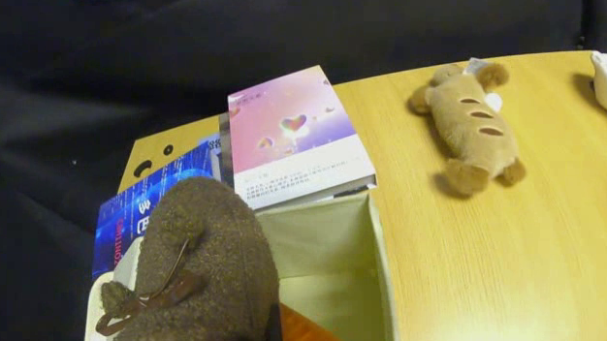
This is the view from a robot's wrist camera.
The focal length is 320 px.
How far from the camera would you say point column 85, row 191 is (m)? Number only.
0.787
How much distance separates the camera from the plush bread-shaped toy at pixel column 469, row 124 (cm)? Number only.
37.6
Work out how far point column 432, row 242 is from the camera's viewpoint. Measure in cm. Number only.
36.2
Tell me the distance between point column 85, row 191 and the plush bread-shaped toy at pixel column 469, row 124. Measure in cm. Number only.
96.7
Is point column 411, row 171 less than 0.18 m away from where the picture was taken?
Nope.
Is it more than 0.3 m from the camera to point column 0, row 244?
Yep.
